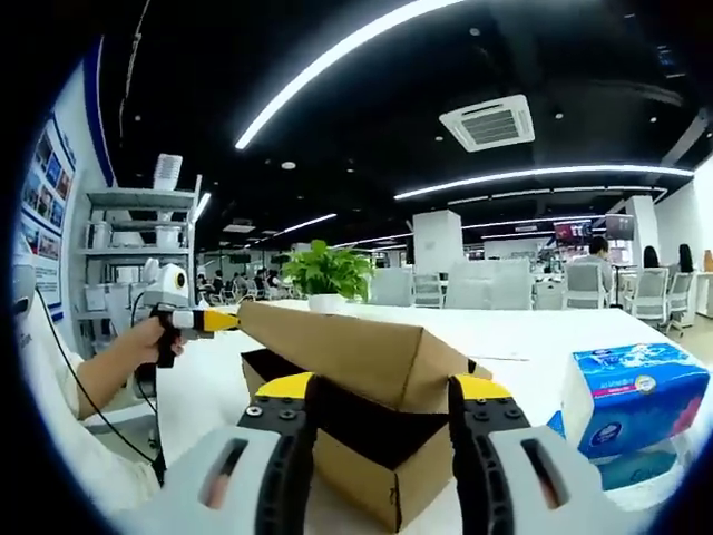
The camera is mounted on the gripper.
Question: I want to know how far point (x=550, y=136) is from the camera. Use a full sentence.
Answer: The estimated depth of point (x=550, y=136) from the camera is 1.99 meters.

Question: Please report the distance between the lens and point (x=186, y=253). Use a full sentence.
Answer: The z-distance from the camera to point (x=186, y=253) is 1.70 meters.

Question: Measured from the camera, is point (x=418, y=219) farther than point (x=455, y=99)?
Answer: yes

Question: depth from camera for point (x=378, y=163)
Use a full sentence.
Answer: From the viewpoint of this photo, point (x=378, y=163) is 3.21 meters away.

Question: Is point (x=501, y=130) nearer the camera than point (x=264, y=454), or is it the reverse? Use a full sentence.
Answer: Checking point (x=501, y=130) against point (x=264, y=454), the one with less depth is point (x=264, y=454).

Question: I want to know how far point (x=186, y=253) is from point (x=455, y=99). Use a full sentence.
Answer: Going straight from point (x=186, y=253) to point (x=455, y=99) covers 3.04 meters.

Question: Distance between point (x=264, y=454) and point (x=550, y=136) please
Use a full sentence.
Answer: Taking depth into account, point (x=264, y=454) and point (x=550, y=136) are 3.51 meters apart.

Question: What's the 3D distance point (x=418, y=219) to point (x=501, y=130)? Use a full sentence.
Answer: Point (x=501, y=130) lies at a distance from point (x=418, y=219) of about 3.66 meters.

